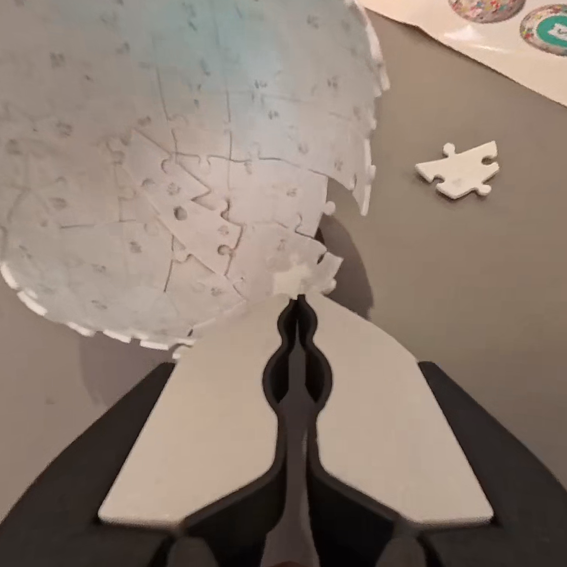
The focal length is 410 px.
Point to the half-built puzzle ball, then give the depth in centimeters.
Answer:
[131,115], 10.6 centimeters

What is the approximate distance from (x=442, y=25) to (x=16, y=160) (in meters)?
0.24

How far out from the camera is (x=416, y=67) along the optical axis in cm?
23.9

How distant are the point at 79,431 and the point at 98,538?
0.13 meters

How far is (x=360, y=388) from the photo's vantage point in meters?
0.09

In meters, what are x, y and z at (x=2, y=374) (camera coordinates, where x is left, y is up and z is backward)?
(0.126, -0.043, -0.187)

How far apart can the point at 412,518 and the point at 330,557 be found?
10.1cm

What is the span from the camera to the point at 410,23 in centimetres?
25.2

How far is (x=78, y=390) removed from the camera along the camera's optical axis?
0.588 feet

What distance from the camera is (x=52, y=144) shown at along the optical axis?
0.328 ft

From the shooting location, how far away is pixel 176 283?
0.13m

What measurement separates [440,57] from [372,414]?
232mm

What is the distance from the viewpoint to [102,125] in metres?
0.10

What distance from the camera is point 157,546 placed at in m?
0.06

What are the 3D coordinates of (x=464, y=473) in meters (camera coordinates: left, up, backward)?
(-0.031, -0.033, -0.065)
